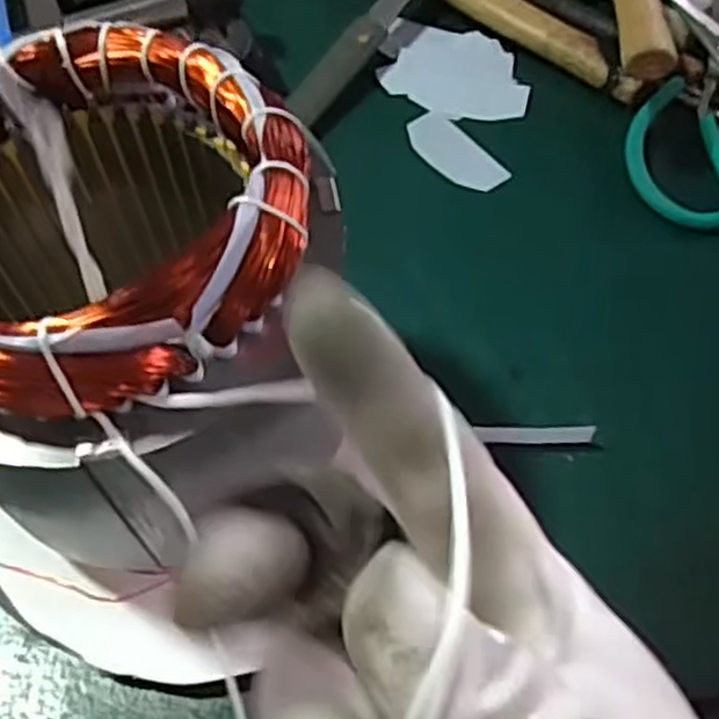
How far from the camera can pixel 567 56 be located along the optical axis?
0.497 meters

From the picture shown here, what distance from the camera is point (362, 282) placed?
1.427 feet

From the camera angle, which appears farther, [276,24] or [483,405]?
[276,24]

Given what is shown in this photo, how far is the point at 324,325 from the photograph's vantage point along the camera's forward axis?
0.156 metres

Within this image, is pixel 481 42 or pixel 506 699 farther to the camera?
pixel 481 42

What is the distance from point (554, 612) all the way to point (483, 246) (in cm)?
29.4

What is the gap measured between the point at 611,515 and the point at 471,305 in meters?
0.123

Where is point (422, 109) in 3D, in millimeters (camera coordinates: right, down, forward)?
(38, -151, 503)

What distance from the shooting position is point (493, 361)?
41.0cm

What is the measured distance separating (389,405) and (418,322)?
0.266 metres

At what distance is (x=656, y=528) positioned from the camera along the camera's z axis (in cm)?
36.5

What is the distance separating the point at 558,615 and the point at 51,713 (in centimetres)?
24.3

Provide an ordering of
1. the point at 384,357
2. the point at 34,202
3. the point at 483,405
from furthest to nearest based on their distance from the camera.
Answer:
the point at 483,405
the point at 34,202
the point at 384,357

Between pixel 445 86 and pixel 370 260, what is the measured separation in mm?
144

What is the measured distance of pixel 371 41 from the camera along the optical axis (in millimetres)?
513

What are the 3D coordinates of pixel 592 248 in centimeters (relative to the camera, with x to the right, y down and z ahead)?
(12.1, -5.8, 44.0)

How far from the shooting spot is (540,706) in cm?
14.5

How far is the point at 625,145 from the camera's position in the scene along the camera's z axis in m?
0.467

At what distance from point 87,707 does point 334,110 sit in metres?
0.345

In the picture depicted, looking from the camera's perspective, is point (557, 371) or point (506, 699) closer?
point (506, 699)

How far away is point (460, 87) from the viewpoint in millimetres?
511

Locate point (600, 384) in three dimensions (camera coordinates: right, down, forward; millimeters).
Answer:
(113, 11, 400)

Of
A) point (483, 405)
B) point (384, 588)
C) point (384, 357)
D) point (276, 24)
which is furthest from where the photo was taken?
point (276, 24)
